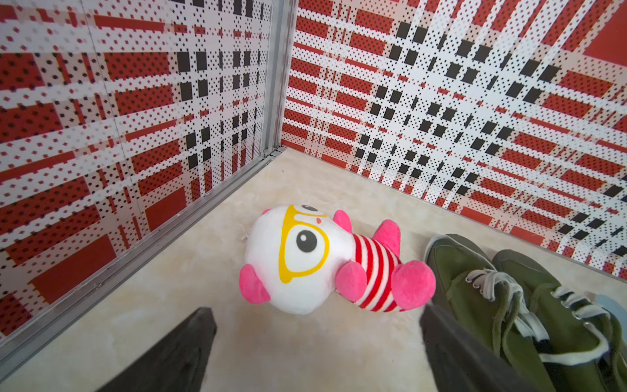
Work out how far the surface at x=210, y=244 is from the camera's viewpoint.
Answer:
11.0in
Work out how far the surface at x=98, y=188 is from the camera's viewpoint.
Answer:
9.3in
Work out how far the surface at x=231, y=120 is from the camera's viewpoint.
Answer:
16.2in
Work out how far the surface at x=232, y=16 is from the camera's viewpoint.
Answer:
12.8in
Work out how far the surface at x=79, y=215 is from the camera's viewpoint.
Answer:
8.9in
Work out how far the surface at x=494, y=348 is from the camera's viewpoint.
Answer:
8.6in
